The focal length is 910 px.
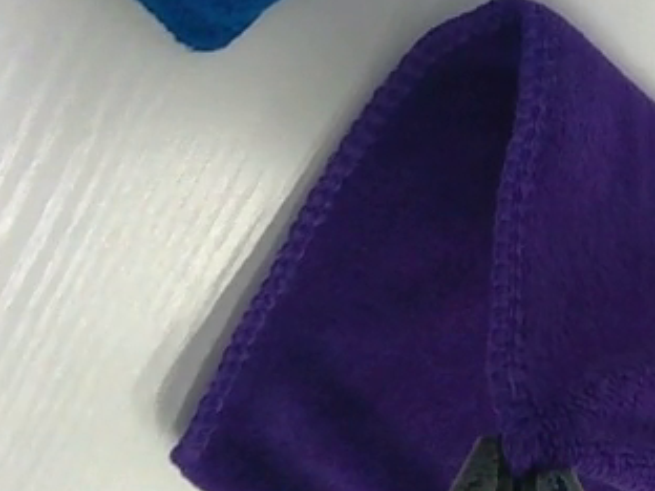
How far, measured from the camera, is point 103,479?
8.76 inches

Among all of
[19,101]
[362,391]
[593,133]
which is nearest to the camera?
[19,101]

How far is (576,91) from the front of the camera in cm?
19.8

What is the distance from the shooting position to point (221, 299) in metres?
0.210

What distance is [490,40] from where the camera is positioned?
0.195 metres

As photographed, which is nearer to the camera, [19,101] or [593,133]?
[19,101]

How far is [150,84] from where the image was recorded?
18.7 centimetres

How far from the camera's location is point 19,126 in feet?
0.605

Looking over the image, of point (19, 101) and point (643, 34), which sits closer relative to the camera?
point (19, 101)

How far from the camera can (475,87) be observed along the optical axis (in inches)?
7.91

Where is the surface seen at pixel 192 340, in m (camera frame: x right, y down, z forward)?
(-0.029, 0.022, 0.213)

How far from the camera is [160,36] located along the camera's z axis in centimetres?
18.4

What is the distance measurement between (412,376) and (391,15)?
0.288 ft

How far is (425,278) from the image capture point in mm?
219

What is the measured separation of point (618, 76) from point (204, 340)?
0.113m

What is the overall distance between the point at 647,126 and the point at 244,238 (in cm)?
9.8

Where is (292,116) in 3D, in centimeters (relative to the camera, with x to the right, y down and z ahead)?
(-0.6, -2.6, 19.7)

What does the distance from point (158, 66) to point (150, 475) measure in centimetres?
9.7

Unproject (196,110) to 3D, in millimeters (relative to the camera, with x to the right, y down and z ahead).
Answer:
(-24, -26, 191)

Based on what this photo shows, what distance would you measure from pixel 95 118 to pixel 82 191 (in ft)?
0.049

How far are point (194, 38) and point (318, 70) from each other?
26mm

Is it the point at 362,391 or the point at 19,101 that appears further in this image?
the point at 362,391

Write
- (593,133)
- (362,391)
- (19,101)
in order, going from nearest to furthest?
(19,101) < (593,133) < (362,391)
